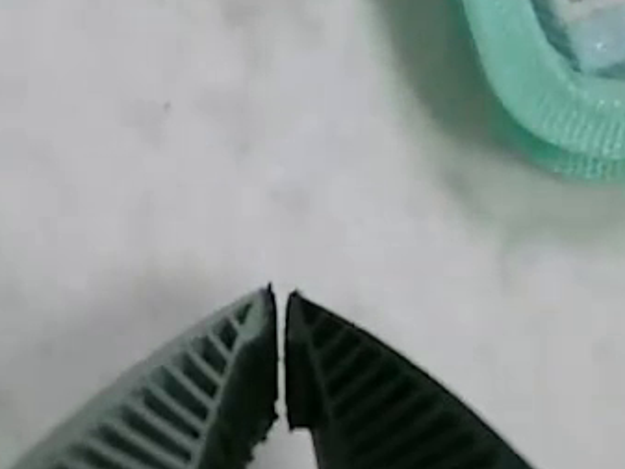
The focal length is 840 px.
depth from camera for the surface at <201, 275>

173mm.

How far is the surface at <247, 219> from where the picture was taken?

174mm.

Could you tell me how far apart the surface at <570, 423> and the surface at <325, 82> really are?

83mm.

Tell me the distance from the viewpoint to the surface at <570, 423>.

164mm.

Can you tell how far the surface at <408, 329> is from the camera?

169mm.

How far back from the lens is the surface at <325, 82>?

175mm.

